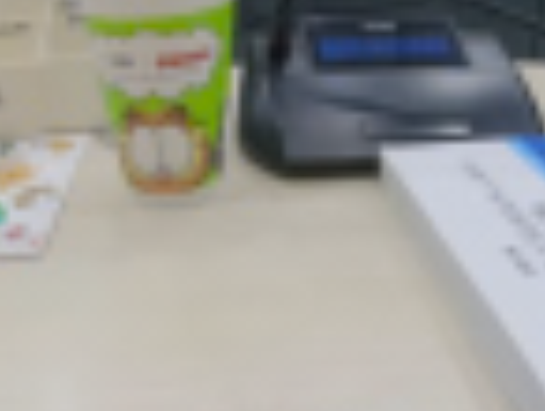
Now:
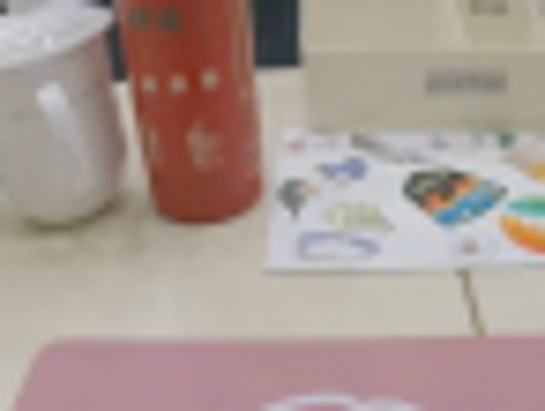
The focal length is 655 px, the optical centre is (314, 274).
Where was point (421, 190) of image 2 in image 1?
out of view
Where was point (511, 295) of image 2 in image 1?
out of view
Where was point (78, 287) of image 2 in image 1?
out of view
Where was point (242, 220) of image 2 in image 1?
out of view
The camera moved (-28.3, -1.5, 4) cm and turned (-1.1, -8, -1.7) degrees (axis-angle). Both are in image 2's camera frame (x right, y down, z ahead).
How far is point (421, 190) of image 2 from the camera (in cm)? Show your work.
Match in image 1: out of view, so can't triangulate
Estimated depth ≈ 36.5 cm
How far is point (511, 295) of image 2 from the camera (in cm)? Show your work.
Match in image 1: out of view, so can't triangulate
Estimated depth ≈ 29.5 cm
